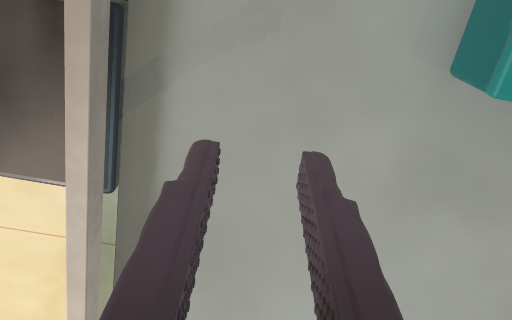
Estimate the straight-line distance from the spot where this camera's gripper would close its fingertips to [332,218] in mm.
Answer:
56

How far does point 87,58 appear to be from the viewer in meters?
0.383

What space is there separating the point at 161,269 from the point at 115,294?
0.011 meters

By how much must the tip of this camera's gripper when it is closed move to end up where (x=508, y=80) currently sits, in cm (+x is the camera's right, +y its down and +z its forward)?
(20.4, -6.7, 16.3)

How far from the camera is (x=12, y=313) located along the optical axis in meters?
1.588

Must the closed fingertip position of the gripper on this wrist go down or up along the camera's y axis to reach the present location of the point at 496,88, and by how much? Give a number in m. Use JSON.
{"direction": "up", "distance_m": 0.061}

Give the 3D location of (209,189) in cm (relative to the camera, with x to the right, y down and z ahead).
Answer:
(-1.5, 1.0, 13.4)

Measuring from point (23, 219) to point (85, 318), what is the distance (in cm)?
107.3

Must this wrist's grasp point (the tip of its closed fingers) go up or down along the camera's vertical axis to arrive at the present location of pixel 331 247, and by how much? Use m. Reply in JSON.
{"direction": "down", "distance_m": 0.021}

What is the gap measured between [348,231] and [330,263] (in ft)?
0.050

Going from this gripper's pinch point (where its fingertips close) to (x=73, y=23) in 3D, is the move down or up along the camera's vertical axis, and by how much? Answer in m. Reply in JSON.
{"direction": "up", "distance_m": 0.126}

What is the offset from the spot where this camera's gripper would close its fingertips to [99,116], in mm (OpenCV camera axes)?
(-168, -48, 266)

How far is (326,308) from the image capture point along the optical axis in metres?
0.094

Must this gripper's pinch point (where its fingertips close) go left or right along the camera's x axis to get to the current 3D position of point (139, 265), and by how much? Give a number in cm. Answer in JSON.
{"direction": "left", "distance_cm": 2.8}

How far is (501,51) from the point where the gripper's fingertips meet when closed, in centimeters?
28.2

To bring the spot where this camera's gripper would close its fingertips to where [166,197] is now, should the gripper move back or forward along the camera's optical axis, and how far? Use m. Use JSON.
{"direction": "back", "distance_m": 0.048}

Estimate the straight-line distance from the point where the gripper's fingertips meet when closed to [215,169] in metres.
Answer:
0.028

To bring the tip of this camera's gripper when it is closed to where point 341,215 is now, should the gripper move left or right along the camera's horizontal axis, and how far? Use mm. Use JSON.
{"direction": "right", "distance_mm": 24}

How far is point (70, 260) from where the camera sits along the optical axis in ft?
1.569

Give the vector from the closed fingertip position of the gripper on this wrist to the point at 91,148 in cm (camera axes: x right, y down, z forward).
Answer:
(-17.4, -1.4, 25.9)
